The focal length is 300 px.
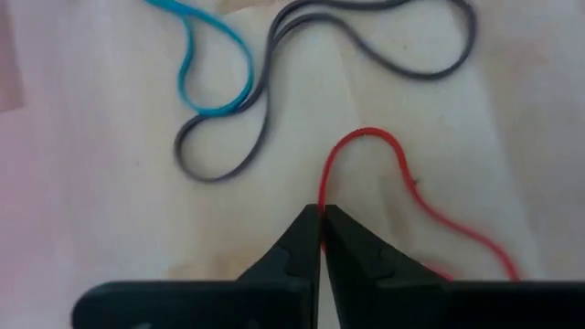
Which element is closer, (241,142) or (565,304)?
(565,304)

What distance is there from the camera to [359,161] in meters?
0.096

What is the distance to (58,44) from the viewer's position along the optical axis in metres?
0.107

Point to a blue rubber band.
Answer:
(215,64)

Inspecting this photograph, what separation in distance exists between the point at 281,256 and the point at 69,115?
0.095 m

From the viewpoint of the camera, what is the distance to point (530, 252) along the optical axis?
0.091 meters

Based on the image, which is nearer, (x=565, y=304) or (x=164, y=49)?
(x=565, y=304)

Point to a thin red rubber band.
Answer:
(413, 189)

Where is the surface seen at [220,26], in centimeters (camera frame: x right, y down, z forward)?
(-2.6, -4.8, 10.1)

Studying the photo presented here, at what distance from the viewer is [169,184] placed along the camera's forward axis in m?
0.102

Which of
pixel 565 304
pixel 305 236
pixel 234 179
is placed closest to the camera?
pixel 565 304

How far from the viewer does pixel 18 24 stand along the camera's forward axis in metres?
0.109

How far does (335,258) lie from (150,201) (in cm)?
6.6

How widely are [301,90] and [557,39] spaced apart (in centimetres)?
8.2

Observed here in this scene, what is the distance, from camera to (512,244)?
92 mm

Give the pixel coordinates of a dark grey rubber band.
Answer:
(269,57)

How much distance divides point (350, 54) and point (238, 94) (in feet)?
0.130

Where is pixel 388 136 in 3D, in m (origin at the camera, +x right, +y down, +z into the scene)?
(0.030, -0.010, 0.096)

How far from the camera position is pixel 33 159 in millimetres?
107

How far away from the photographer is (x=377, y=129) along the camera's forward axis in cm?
9.6
